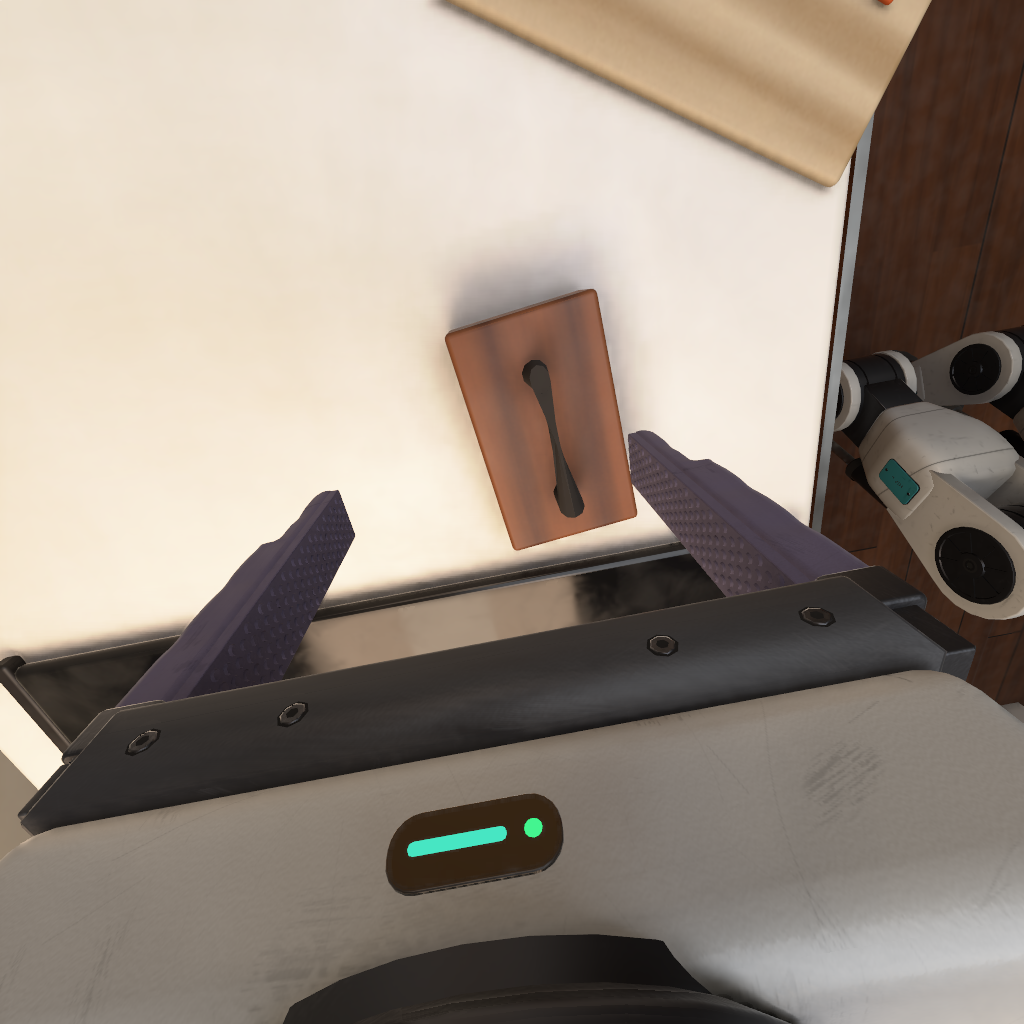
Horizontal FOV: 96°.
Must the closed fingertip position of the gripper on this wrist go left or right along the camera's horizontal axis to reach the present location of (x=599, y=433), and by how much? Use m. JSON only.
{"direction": "right", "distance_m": 0.060}

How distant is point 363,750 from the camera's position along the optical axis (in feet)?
0.21

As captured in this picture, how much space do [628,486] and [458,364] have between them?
0.12 meters

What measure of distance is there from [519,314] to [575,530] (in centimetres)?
12.7

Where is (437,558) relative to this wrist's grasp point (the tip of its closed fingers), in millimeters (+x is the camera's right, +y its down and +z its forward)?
(-41, 44, 115)

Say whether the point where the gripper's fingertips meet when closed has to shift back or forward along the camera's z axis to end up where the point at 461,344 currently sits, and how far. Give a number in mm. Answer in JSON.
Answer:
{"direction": "forward", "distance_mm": 25}

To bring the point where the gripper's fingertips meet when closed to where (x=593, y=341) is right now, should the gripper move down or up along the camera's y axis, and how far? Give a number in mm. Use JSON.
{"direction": "up", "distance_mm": 76}

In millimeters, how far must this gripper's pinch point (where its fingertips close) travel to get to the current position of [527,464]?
60

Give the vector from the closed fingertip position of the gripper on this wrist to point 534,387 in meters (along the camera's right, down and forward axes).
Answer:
(0.022, -0.049, 0.016)

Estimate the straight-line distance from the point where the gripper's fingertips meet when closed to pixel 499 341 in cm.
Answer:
7.9

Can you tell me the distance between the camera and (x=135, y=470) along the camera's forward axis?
28.2 centimetres

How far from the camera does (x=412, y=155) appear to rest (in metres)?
0.23

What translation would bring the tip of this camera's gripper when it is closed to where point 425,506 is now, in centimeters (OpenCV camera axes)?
(-4.6, 0.8, 9.8)

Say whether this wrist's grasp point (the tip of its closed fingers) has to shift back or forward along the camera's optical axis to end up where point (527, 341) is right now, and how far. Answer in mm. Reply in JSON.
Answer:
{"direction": "forward", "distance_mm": 27}

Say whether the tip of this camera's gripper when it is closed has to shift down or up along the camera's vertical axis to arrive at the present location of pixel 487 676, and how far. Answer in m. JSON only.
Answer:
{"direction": "down", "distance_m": 0.037}

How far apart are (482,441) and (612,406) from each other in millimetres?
74

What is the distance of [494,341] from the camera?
233 mm

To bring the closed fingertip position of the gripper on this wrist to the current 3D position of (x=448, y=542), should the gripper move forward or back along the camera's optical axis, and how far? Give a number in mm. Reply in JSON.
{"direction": "forward", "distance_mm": 110}

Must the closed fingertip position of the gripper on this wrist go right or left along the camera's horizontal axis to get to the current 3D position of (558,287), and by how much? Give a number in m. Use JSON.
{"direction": "right", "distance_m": 0.037}

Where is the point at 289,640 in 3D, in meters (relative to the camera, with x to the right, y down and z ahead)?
(-0.067, 0.039, 0.139)
